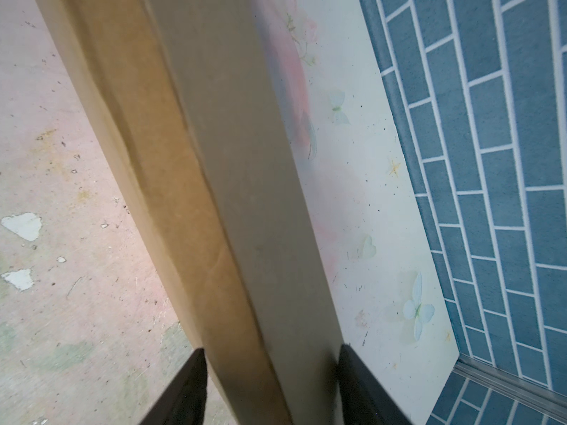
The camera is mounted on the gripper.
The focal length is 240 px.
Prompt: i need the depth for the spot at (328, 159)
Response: roughly 13.0in

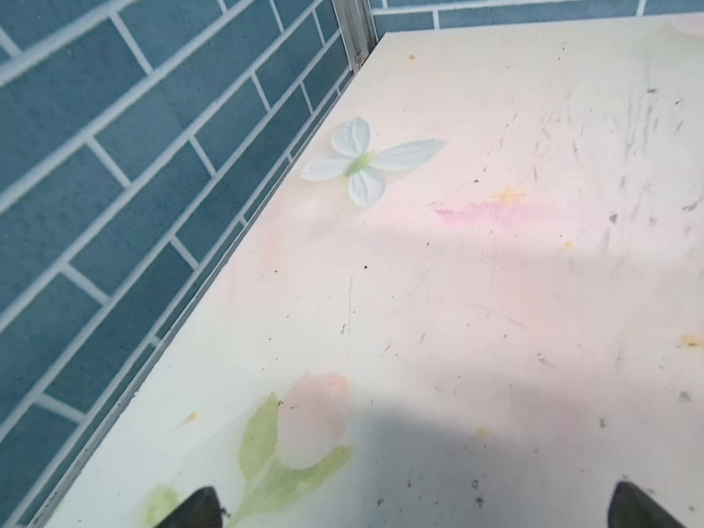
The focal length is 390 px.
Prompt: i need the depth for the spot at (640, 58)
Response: roughly 12.0in

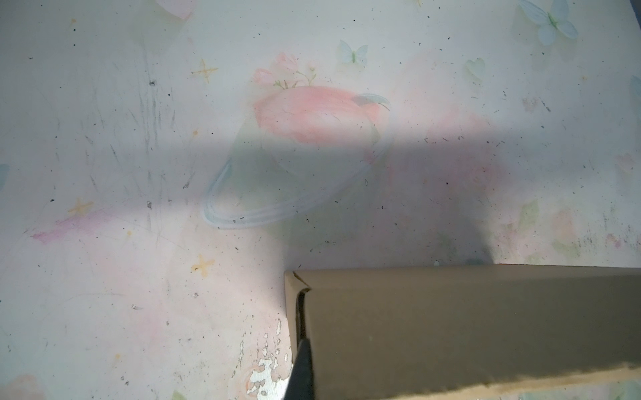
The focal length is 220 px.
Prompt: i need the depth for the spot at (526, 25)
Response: roughly 14.7in

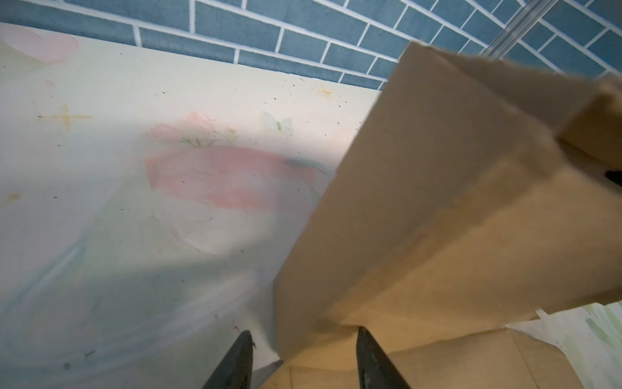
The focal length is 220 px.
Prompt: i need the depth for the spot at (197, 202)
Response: roughly 7.4in

